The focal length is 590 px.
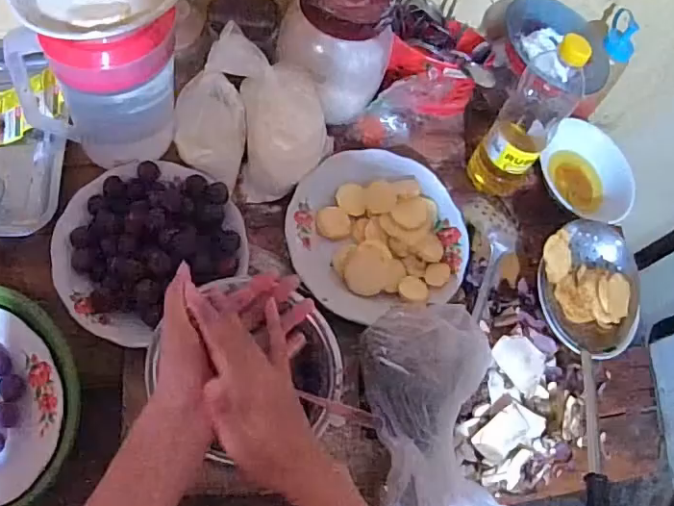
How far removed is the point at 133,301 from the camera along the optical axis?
573mm

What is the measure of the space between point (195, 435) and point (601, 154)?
2.207 ft

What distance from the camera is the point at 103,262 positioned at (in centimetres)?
60.2

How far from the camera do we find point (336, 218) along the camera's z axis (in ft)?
2.239

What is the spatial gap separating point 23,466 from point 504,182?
2.108 ft

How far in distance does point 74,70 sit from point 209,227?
0.706 feet

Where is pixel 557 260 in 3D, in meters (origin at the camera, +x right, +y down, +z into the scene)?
(0.263, 0.006, 0.668)

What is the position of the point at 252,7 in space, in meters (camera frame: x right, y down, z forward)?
(-0.090, -0.287, 0.647)

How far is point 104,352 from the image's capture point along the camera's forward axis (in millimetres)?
581

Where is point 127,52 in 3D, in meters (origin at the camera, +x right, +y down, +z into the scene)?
(-0.184, -0.186, 0.495)

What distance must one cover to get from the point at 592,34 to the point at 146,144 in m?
0.612

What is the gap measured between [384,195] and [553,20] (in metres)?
0.335

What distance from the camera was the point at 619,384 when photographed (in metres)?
0.717

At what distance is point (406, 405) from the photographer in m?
0.582

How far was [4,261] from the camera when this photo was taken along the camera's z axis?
0.600m

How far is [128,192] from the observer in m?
0.626

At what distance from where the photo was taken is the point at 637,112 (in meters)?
0.952

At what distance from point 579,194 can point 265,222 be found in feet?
1.460
